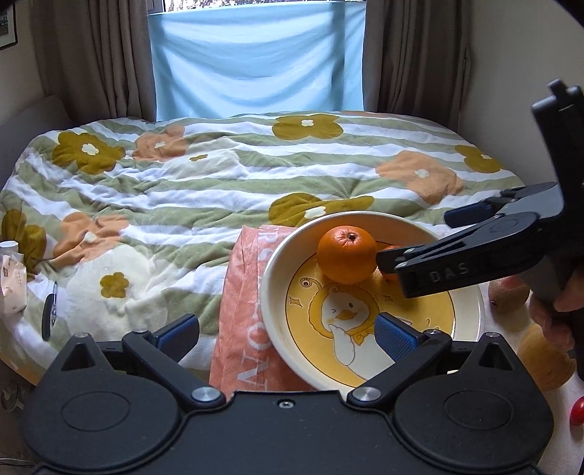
point 361,108 depth value: 53.6 in
distance camera to point 418,253: 5.7 in
farther object (point 368,228 | point 430,436): point 368,228
point 129,178 distance to camera: 30.4 in
estimated depth of point 361,170: 29.8 in
